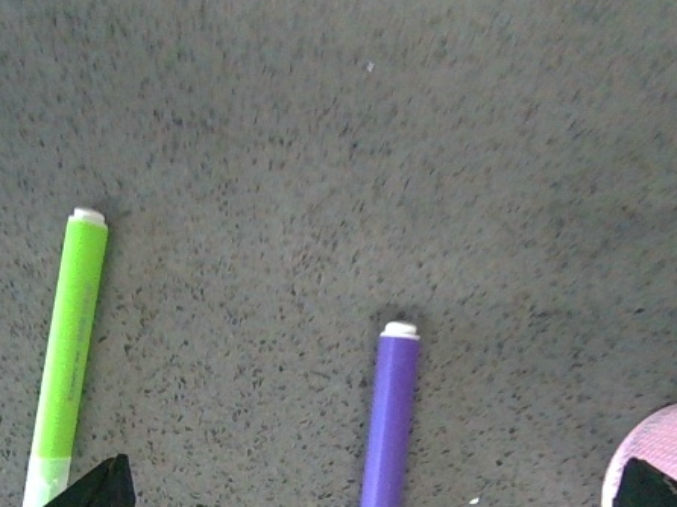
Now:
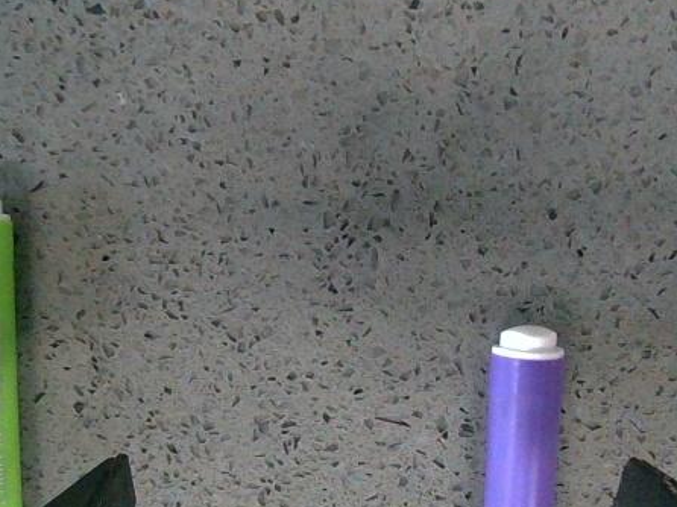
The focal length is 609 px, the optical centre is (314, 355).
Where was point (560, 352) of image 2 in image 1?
[418, 337]
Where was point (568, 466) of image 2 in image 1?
[420, 411]
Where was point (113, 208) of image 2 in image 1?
[169, 231]
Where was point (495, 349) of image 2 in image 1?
[382, 333]
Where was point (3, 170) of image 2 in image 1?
[107, 201]
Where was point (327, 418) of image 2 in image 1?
[281, 369]
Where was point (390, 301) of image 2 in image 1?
[325, 303]
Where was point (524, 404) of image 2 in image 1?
[395, 365]
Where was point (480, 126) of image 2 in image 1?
[385, 213]
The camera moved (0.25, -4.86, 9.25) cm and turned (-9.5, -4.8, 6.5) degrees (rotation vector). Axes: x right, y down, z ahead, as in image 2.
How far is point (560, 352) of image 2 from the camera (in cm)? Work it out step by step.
In image 1: (418, 337)
Lens distortion: small
Without the rotation = (418, 337) rotated by (9.5, 4.8, -6.5) degrees = (465, 218)
Disparity in y = 218 − 352 = -134 px
Pixels from centre = 218 − 355 = -137 px
Depth = (focal length × move down − pixels from centre × move ahead) ÷ disparity = (609 × (-4.86) − (-137) × 9.25) ÷ (-134) = (-2959.74 − (-1267.25)) ÷ (-134) = -1692.49 ÷ (-134) = 12.6 cm
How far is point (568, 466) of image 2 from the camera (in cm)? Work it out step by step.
In image 1: (420, 411)
Lens distortion: small
Without the rotation = (420, 411) rotated by (9.5, 4.8, -6.5) degrees = (474, 294)
Disparity in y = 294 − 466 = -172 px
Pixels from centre = 294 − 355 = -61 px
Depth = (focal length × move down − pixels from centre × move ahead) ÷ disparity = (609 × (-4.86) − (-61) × 9.25) ÷ (-172) = (-2959.74 − (-564.25)) ÷ (-172) = -2395.49 ÷ (-172) = 13.9 cm
